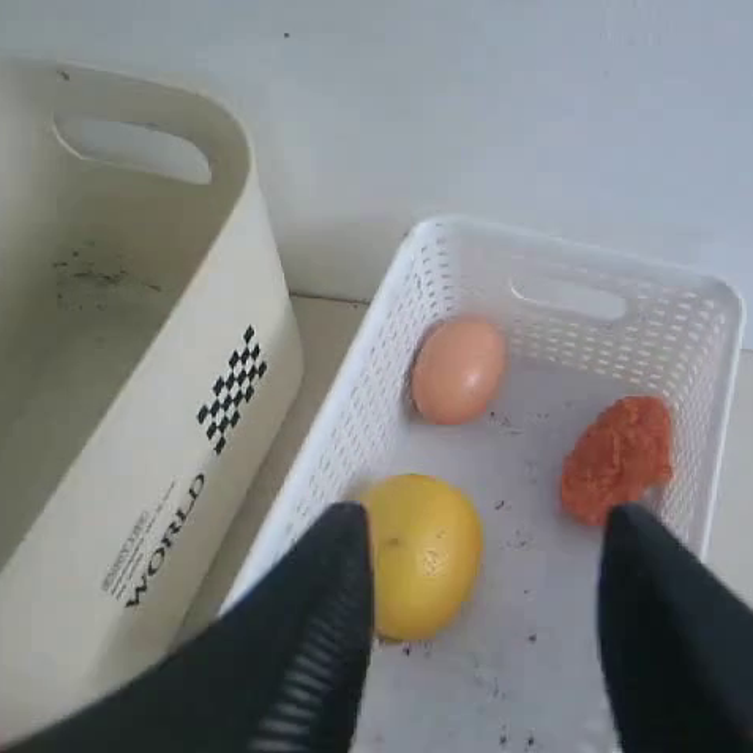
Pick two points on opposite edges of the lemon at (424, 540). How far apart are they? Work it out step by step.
Physical span ≈ 6.2 cm
Edge pixels: (417, 475), (434, 633)
Apparent span = √((434 − 417)² + (633 − 475)²) = 159 px
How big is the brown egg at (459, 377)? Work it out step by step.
Physical span ≈ 5.2 cm
Edge pixels: (459, 318), (459, 423)
Apparent span = 423 − 318 = 105 px
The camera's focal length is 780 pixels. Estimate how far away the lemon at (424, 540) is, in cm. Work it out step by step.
Depth = focal length × physical span / apparent span = 780 × 6.2 / 159 = 30.4 cm
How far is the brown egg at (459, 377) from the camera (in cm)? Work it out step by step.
Depth = focal length × physical span / apparent span = 780 × 5.2 / 105 = 38.6 cm
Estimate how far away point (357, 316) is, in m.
0.423
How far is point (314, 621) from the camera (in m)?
0.084
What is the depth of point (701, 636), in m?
0.080
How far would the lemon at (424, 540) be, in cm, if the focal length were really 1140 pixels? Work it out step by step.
Depth = focal length × physical span / apparent span = 1140 × 6.2 / 159 = 44.5 cm
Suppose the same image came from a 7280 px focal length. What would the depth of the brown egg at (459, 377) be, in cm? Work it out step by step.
Depth = focal length × physical span / apparent span = 7280 × 5.2 / 105 = 360.5 cm
